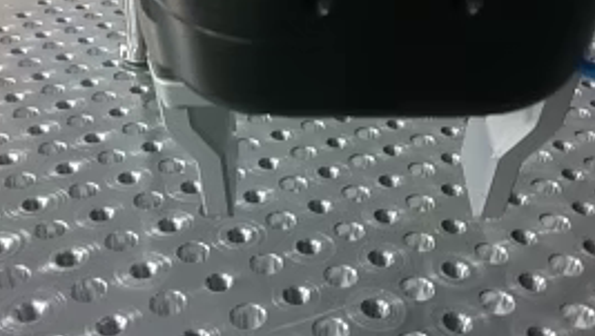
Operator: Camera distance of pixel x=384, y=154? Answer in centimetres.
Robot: ~23.2cm
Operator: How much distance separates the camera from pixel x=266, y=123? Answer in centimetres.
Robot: ~24.6cm
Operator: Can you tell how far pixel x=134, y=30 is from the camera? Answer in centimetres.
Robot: ~27.8cm
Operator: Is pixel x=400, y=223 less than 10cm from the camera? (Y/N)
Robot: N
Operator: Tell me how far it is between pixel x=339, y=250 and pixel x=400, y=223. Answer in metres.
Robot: ~0.023m
